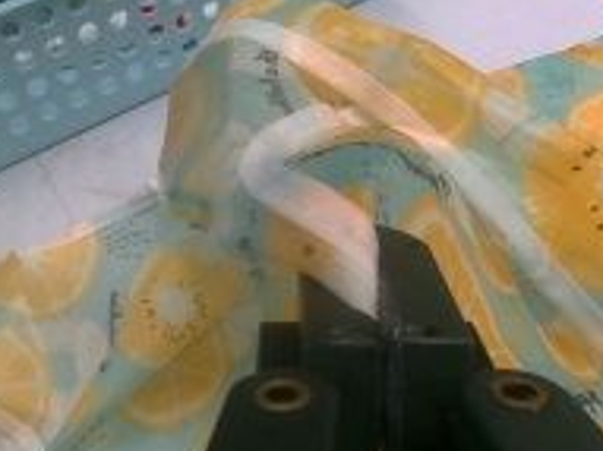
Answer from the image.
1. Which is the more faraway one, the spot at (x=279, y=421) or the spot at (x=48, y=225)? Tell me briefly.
The spot at (x=48, y=225), by depth.
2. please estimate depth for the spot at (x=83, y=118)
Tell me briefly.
Roughly 0.331 m from the viewpoint.
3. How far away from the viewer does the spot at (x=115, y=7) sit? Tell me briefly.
Close to 0.298 m.
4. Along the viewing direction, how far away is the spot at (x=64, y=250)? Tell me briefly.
Around 0.264 m.
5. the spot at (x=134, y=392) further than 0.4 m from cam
No
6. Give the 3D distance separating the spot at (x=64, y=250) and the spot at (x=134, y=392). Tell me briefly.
roughly 0.063 m
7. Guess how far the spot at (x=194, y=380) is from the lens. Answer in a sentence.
It's about 0.241 m away.
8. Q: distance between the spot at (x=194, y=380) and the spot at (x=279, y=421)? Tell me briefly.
approx 0.181 m
